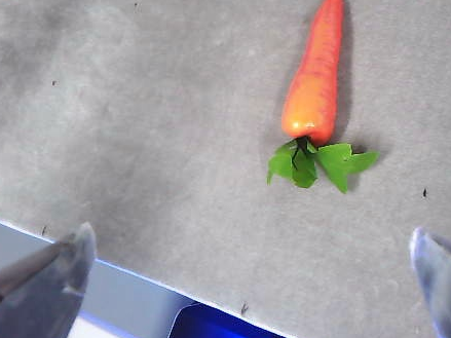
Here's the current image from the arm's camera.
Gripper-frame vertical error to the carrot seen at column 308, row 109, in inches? Shift 0.9 in down.
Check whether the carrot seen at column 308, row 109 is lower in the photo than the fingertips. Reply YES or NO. NO.
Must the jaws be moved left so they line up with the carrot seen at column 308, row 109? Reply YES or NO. NO
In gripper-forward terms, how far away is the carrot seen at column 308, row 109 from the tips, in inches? 8.7 in along the approach axis.
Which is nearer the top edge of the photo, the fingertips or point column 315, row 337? The fingertips are nearer the top of the photo than point column 315, row 337.
